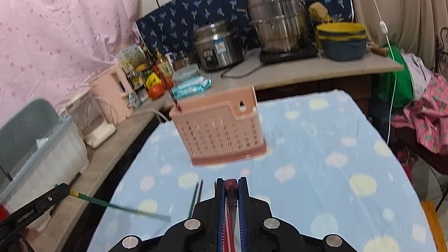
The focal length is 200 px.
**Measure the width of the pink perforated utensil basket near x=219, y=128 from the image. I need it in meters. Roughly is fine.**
~0.18 meters

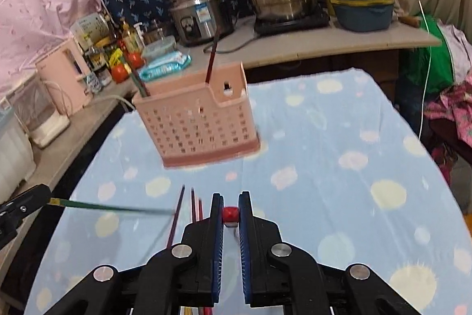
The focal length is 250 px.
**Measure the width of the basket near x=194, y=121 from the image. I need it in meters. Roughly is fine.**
~0.18 meters

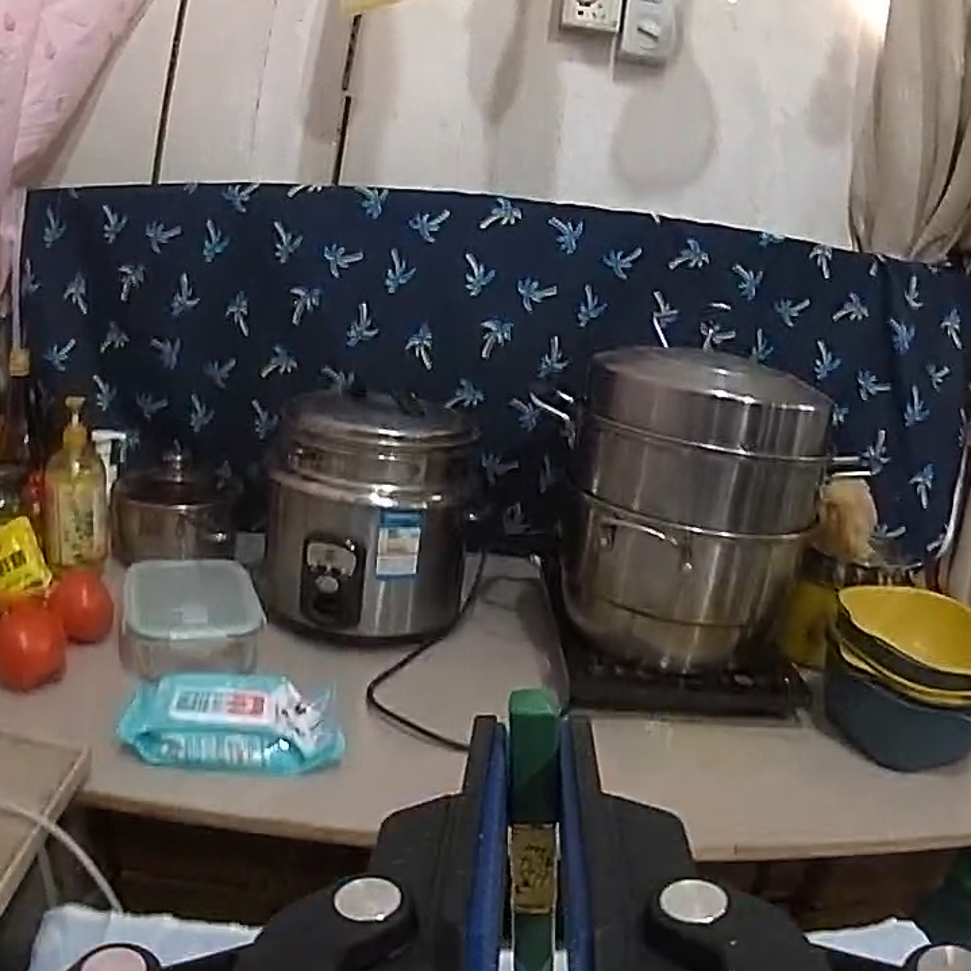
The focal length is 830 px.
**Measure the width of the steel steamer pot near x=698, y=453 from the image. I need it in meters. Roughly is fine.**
~0.26 meters

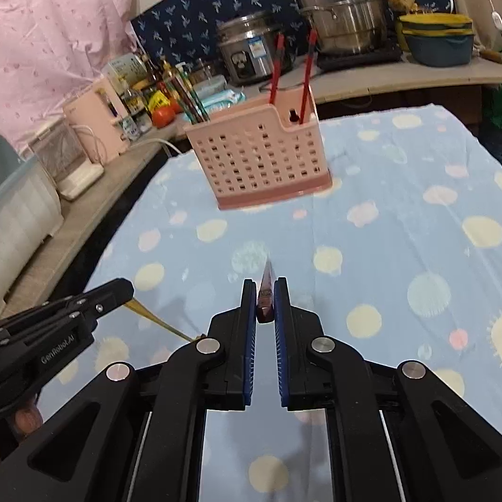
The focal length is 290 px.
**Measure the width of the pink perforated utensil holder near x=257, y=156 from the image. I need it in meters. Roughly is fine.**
~0.18 meters

